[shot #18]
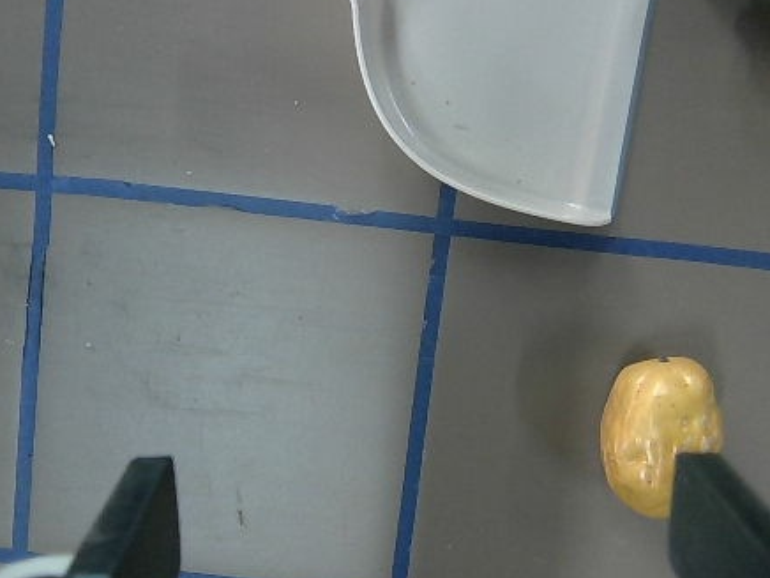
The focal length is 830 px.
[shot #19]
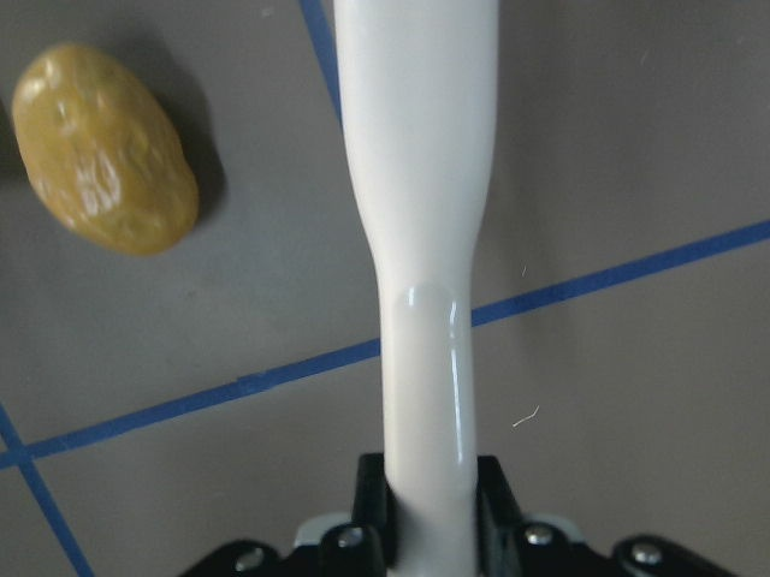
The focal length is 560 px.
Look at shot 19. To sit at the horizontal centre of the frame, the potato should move right.
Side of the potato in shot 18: right.
